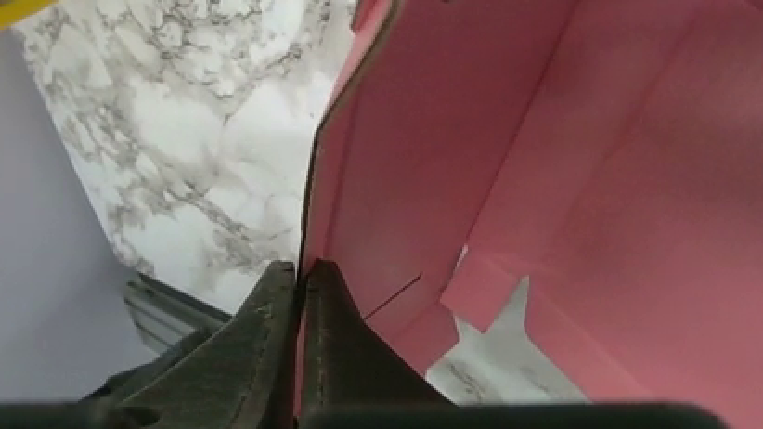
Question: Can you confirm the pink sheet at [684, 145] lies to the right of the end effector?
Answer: Yes.

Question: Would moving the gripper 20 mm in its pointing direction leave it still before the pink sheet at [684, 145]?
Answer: Yes.

